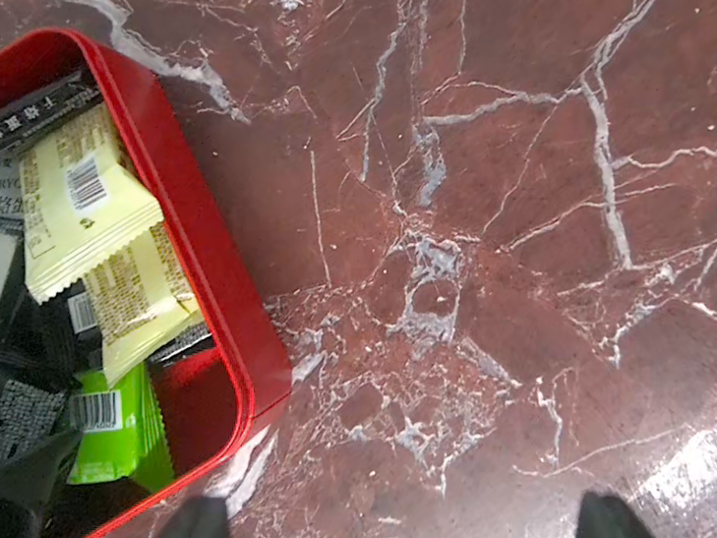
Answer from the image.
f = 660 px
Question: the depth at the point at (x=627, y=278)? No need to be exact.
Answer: 12 inches

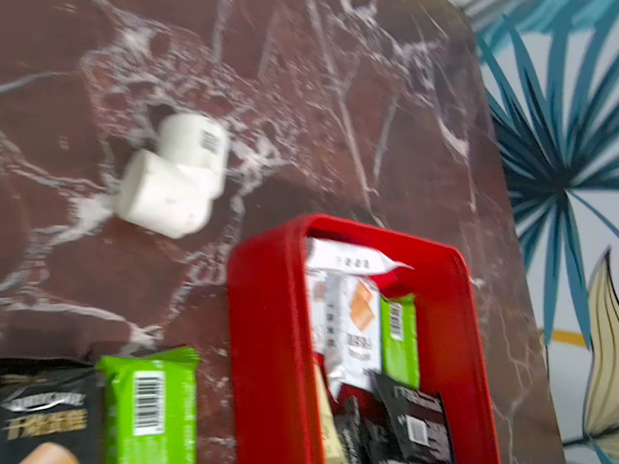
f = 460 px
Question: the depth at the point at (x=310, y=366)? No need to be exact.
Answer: 9 inches

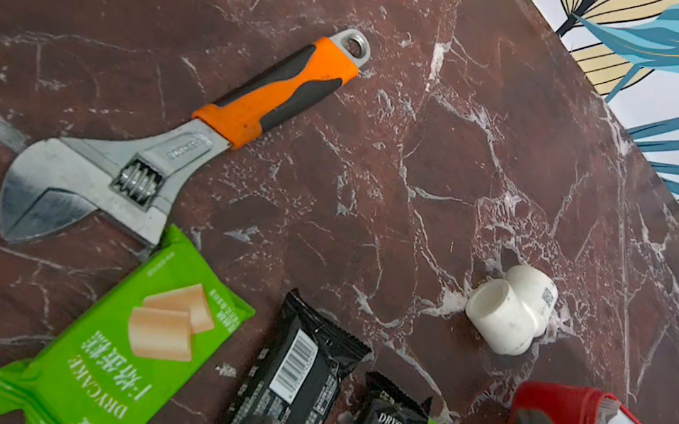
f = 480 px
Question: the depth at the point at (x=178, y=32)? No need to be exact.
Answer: 9 inches

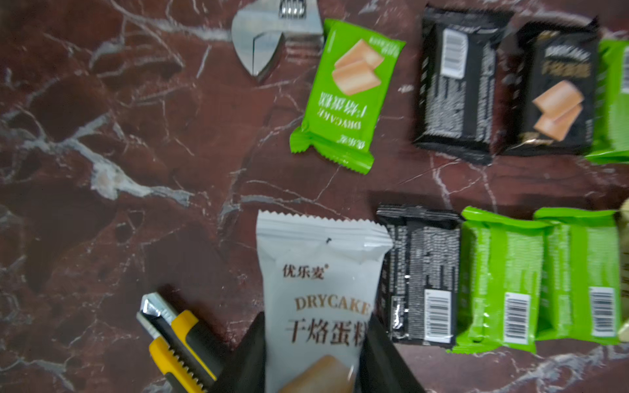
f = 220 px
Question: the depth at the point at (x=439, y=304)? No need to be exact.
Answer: 5 inches

